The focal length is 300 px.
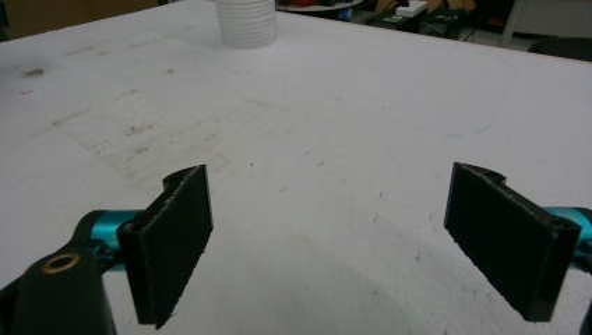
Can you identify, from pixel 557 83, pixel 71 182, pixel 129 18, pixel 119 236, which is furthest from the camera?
pixel 129 18

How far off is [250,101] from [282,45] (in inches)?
5.67

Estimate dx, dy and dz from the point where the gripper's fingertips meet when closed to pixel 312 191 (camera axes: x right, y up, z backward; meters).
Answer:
(0.001, -0.008, -0.062)

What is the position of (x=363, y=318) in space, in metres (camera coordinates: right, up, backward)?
(0.027, -0.060, -0.119)

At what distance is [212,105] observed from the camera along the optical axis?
0.261 m

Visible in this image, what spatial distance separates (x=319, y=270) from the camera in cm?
13.6

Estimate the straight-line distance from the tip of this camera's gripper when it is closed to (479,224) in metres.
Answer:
0.052

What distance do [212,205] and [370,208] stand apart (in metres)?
0.087

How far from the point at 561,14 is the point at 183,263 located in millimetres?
1836

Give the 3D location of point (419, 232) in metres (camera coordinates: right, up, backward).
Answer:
(0.061, -0.032, -0.150)

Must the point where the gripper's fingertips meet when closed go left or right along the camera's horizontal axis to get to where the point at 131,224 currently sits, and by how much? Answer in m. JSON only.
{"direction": "left", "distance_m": 0.046}

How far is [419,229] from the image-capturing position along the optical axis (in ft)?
0.495

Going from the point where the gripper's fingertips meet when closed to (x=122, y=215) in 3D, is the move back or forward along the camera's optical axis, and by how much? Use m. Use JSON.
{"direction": "back", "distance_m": 0.035}

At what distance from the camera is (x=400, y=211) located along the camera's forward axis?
16.1cm

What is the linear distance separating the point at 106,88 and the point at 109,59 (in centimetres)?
9.1

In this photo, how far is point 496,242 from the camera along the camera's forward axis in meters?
0.077

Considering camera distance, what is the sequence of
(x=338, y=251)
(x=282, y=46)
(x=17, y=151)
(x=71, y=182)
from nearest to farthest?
(x=338, y=251) → (x=71, y=182) → (x=17, y=151) → (x=282, y=46)

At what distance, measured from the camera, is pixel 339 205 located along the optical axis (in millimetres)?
166

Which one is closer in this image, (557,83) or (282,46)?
(557,83)

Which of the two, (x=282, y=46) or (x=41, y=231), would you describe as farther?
(x=282, y=46)

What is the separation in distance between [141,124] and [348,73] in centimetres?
19.3

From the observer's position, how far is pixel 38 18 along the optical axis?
1.487 metres

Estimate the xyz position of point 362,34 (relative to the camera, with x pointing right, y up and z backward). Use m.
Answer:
(0.086, 0.172, -0.391)

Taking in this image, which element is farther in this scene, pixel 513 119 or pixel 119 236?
pixel 513 119

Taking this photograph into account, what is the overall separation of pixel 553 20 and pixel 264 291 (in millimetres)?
1804

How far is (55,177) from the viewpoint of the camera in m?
0.194

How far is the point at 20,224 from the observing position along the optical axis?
0.165 meters
